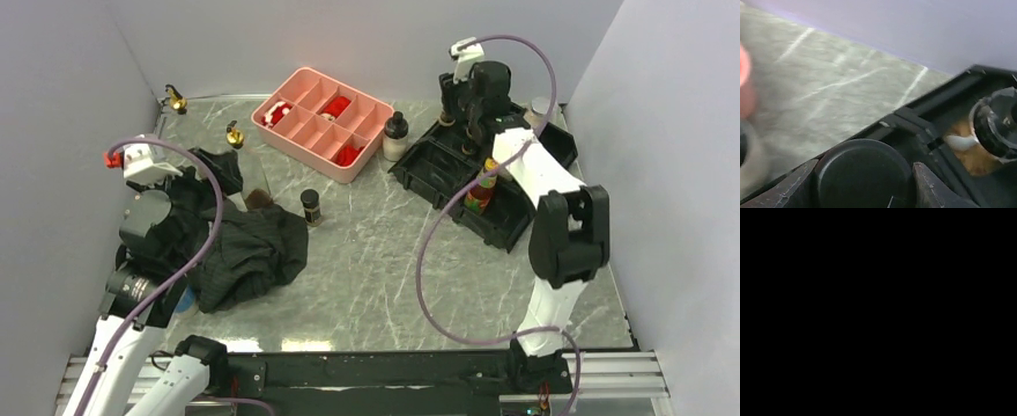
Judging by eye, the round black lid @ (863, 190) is 12.3 cm from the camera.
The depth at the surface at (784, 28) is 40.8 cm.
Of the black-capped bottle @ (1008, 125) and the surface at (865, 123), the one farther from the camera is the surface at (865, 123).
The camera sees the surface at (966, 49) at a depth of 37.1 cm.
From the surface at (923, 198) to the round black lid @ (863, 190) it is 2.7 cm.
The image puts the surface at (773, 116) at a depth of 36.3 cm.
